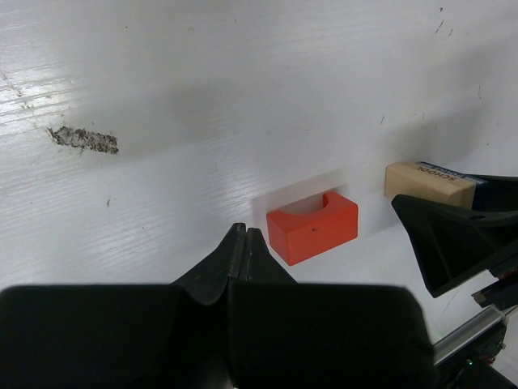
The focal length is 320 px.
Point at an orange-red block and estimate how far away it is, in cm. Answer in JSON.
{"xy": [299, 237], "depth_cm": 21.2}
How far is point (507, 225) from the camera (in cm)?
17.1
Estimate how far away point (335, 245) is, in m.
0.23
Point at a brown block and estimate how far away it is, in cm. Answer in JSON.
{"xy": [410, 178], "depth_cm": 24.8}
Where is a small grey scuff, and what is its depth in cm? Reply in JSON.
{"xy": [79, 138], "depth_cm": 16.1}
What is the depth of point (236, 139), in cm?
19.9
